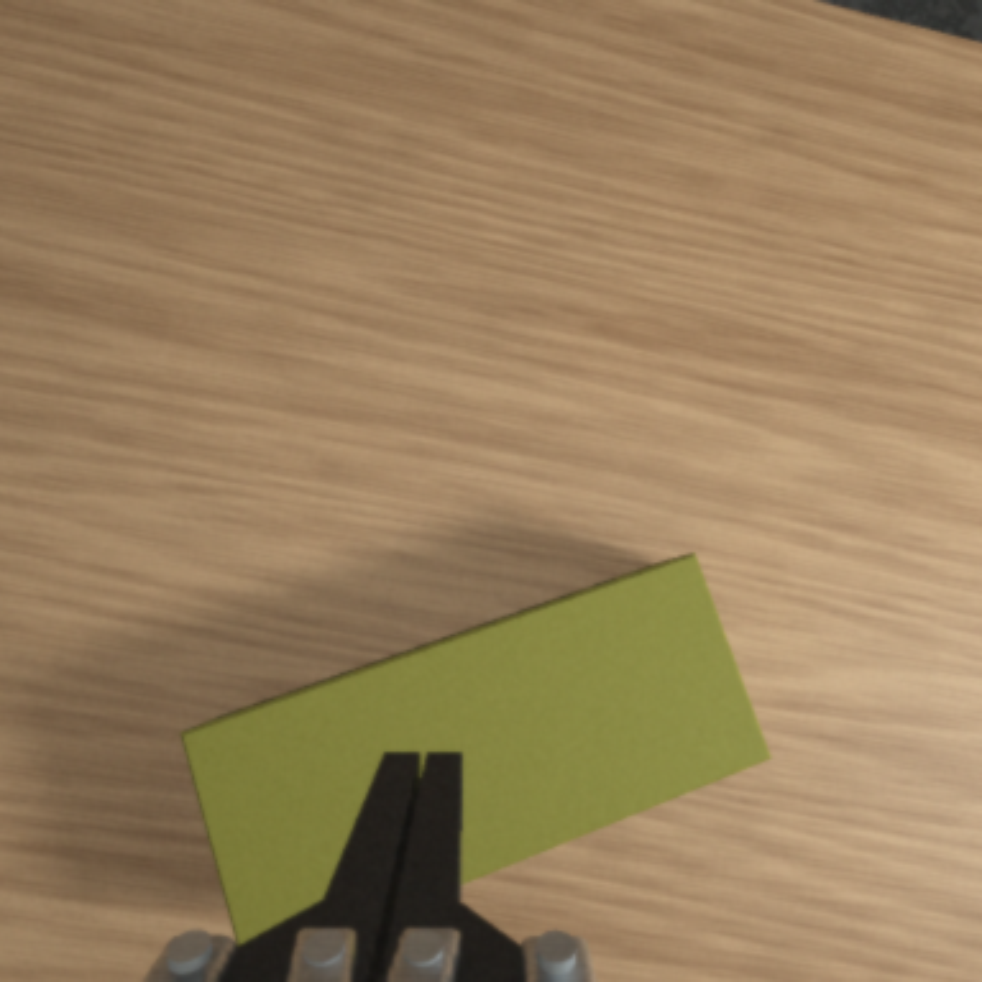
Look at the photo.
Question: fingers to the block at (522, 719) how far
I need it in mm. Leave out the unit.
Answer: 47

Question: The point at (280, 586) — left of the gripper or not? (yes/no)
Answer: Yes

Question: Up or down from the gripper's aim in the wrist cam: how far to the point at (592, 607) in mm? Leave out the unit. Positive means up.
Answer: +10

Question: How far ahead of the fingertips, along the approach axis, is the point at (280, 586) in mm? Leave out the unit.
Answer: 79

